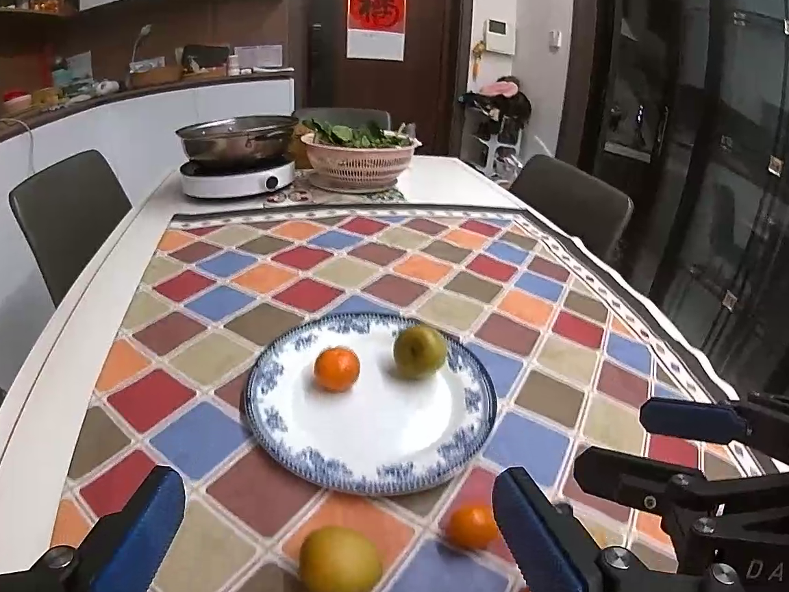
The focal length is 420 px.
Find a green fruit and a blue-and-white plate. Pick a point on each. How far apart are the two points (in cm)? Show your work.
Green fruit: at (341, 563), depth ≈ 21.0 cm
Blue-and-white plate: at (390, 434), depth ≈ 33.5 cm
Gap in the image plane ≈ 6.5 cm
Depth gap = 33.5 - 21.0 = 12.5 cm
Total distance = √(gap in the image plane² + depth gap²) = √(6.5² + 12.5²) = 14.1 cm
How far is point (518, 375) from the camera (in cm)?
39.7
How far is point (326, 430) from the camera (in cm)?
33.6
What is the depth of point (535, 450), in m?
0.322
